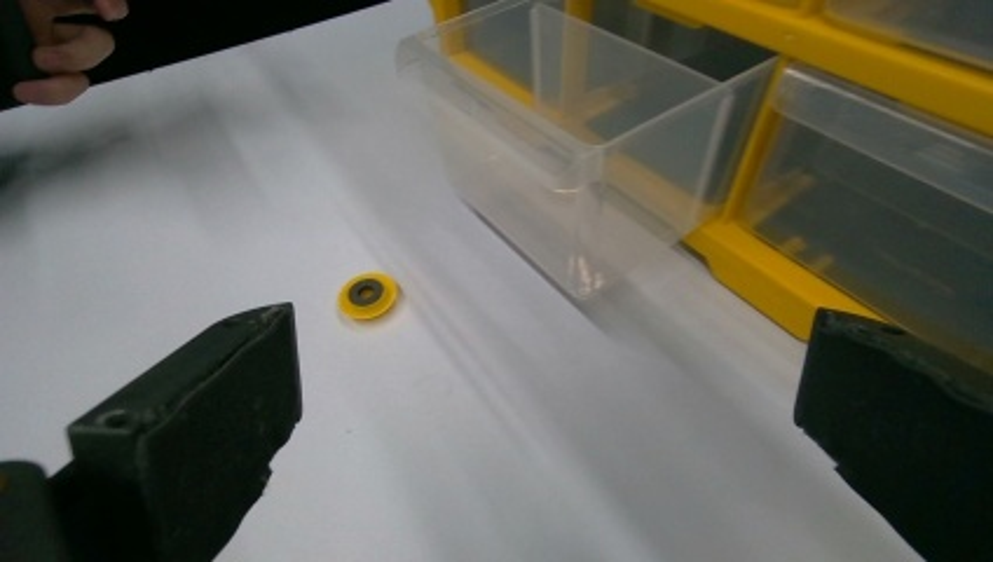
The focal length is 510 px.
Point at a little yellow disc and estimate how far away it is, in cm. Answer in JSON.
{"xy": [366, 298], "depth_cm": 25.1}
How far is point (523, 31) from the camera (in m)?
0.26
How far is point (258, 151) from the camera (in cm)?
35.1
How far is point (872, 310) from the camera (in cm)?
20.8
